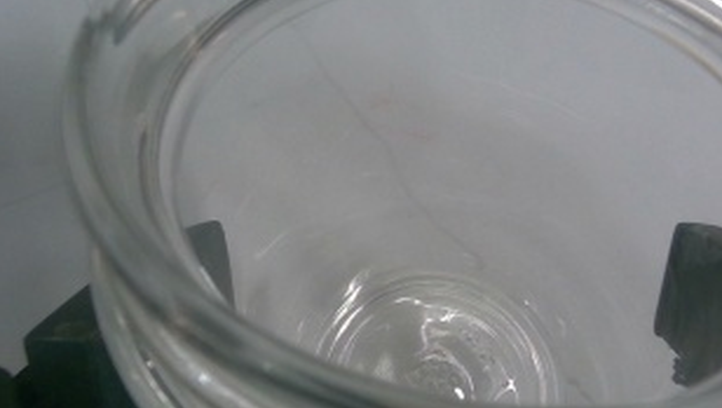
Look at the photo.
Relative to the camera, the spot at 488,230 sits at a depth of 22.1 cm.
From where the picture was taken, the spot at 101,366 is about 6.3 cm away.
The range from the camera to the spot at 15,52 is 30.7 cm.
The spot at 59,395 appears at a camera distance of 6.2 cm.
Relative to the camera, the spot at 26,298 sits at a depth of 20.6 cm.
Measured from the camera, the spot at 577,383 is 18.1 cm away.
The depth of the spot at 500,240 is 21.8 cm.
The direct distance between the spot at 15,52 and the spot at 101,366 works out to 31.4 cm.
